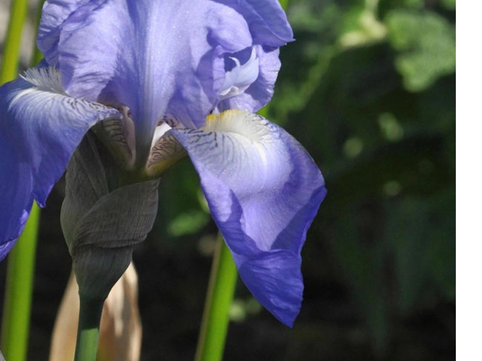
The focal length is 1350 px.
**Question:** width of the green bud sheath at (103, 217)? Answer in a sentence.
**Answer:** The width of the green bud sheath at (103, 217) is 2.4 centimetres.

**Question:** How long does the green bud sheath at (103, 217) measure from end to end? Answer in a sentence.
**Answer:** The object referred to as the green bud sheath at (103, 217) is roughly 4.2 centimetres long.

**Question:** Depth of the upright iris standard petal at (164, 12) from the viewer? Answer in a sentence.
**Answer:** The upright iris standard petal at (164, 12) has a depth from the camera of 34.0 centimetres.

